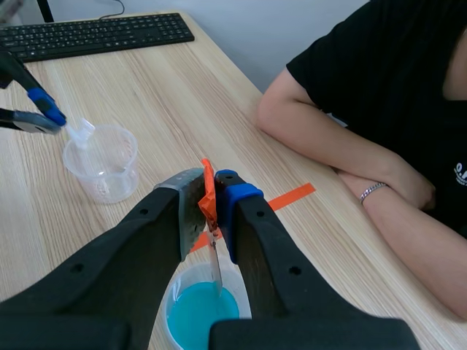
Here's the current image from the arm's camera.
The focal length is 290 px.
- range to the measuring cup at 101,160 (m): 0.44
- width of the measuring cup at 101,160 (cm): 9
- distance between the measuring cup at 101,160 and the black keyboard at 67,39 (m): 0.37
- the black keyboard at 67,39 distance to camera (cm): 63
